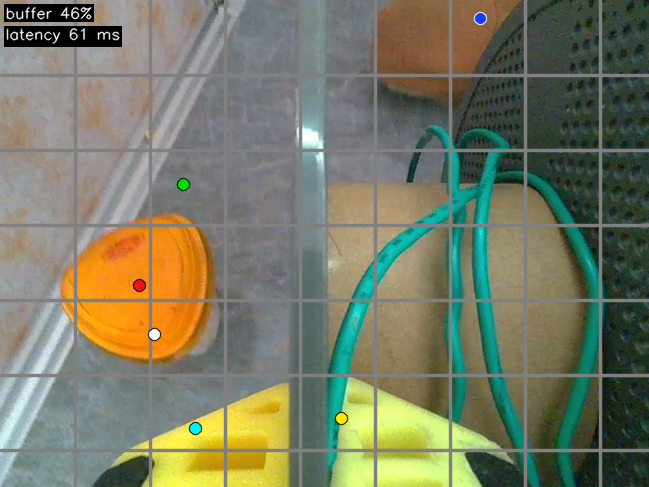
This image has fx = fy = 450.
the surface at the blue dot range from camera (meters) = 0.370
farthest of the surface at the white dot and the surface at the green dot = surface at the green dot
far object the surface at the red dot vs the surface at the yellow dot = surface at the red dot
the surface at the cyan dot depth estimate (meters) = 0.071
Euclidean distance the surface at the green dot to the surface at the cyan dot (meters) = 0.384
